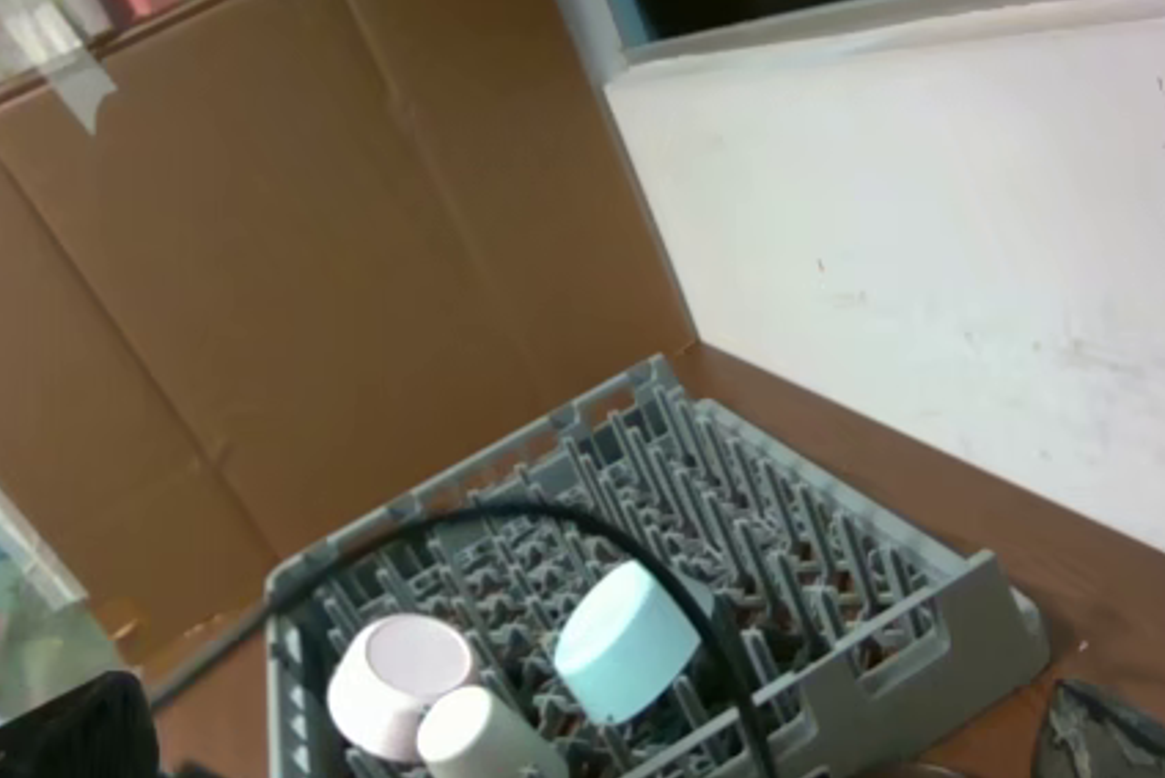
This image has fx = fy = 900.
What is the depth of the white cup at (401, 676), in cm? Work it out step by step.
Real size ≈ 10.9 cm
Endpoints: (354, 743), (440, 623)
Size in the image = √((440 - 354)² + (743 - 623)²) = 148 px
Depth = focal length × real size / size in the image = 900 × 10.9 / 148 = 66.3 cm
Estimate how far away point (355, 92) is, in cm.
95.5
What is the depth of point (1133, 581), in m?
0.59
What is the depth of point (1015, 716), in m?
0.54
